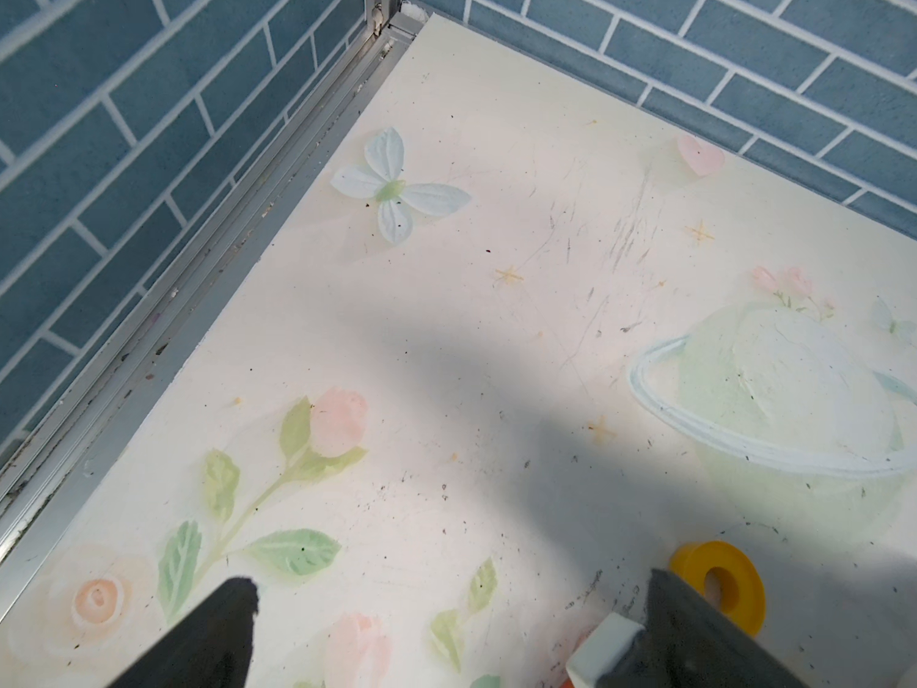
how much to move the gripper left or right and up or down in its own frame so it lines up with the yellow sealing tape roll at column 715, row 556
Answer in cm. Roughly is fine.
18 cm to the right, 15 cm down.

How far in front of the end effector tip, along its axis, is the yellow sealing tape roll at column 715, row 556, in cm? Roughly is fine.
Around 12 cm.

